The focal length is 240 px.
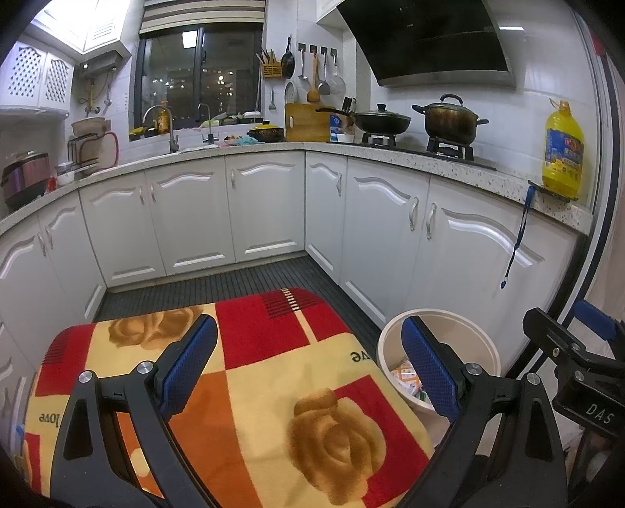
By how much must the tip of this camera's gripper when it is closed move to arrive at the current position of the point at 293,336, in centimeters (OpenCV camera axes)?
(-2.3, 8.6, 21.5)

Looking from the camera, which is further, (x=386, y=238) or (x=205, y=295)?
(x=205, y=295)

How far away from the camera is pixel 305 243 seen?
1610mm

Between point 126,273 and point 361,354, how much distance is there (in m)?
1.486

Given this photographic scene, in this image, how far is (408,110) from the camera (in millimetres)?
1181

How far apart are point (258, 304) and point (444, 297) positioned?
535 mm

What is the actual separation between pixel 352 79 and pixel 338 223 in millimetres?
1143

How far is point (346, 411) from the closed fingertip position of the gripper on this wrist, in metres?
0.184

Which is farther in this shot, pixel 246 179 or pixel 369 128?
pixel 246 179

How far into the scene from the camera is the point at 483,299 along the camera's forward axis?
0.491m

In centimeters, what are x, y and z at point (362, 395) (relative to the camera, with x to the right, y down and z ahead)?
(6.5, 17.1, 25.3)

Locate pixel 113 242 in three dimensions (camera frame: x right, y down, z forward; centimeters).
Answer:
(-114.5, -7.8, 106.5)

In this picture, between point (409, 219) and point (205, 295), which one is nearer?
point (409, 219)

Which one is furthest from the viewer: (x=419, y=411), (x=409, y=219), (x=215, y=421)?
(x=409, y=219)

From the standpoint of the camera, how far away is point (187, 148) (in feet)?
4.606

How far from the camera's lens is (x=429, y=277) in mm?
672

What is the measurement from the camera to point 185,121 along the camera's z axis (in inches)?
58.26

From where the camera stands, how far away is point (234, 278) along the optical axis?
1406 millimetres

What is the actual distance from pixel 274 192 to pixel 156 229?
0.732 meters

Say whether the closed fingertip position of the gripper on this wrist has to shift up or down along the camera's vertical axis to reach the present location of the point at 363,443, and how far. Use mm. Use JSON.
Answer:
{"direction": "down", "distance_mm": 167}

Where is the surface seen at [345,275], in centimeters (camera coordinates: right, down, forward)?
(18.1, 9.7, 117.2)

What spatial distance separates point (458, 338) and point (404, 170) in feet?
1.695

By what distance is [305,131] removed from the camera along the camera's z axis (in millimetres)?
1487

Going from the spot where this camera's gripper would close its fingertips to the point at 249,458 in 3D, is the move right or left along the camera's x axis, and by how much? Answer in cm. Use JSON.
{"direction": "left", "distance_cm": 6.2}

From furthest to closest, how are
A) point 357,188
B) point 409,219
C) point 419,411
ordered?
1. point 357,188
2. point 409,219
3. point 419,411

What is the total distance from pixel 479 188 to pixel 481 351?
1.236ft

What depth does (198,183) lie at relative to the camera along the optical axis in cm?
116.7
